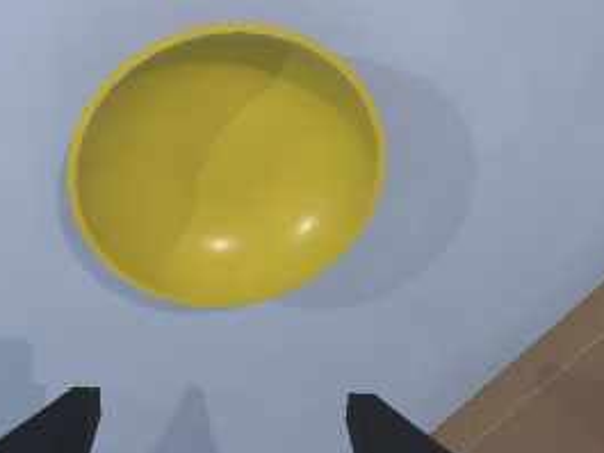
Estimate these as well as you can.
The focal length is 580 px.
For this image, determine the depth of the spot at (226, 5). (in centimetres)
20.0 centimetres
For this image, determine the depth of the bowl located at (226, 165). (in centimetres)
23.2 centimetres
For this image, determine the depth of the spot at (536, 162). (in centimetres)
27.5 centimetres
